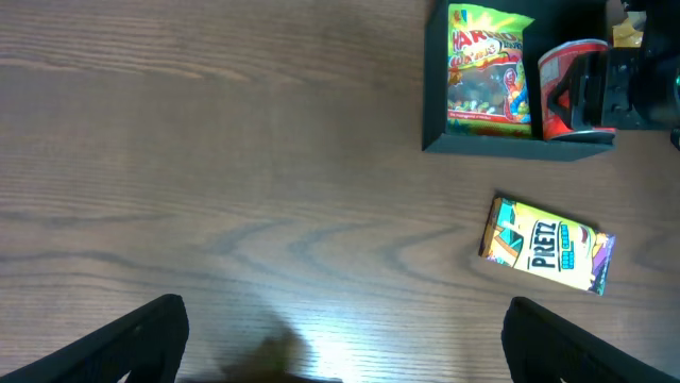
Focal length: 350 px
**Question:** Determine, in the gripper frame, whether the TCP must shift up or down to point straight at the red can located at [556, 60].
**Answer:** up

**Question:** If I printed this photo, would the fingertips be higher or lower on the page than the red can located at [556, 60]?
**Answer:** lower

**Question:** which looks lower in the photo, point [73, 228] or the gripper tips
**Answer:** the gripper tips

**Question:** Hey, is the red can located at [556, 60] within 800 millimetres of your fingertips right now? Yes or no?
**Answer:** yes

